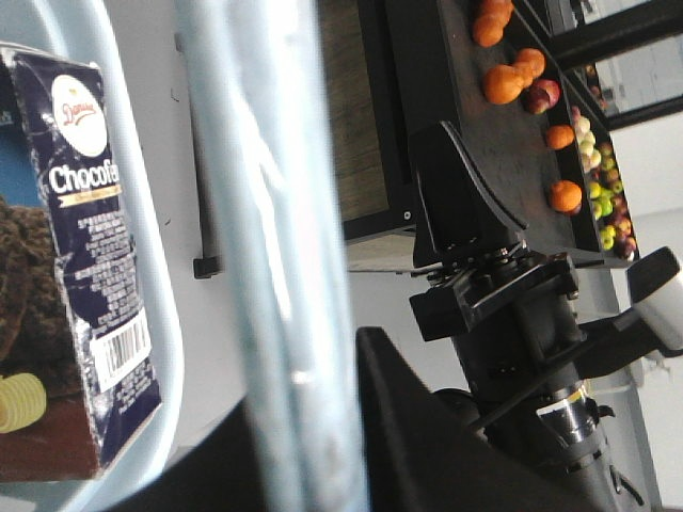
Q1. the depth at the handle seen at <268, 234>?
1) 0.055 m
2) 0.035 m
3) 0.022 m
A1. 1

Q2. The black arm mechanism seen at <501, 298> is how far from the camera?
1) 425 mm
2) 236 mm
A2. 2

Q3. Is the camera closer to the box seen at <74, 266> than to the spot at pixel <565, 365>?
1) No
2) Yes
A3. 2

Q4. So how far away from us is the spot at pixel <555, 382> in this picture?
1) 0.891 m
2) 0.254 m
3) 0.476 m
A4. 2

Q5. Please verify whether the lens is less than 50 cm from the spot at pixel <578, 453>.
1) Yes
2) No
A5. 1

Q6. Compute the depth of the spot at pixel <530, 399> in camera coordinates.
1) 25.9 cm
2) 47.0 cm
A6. 1

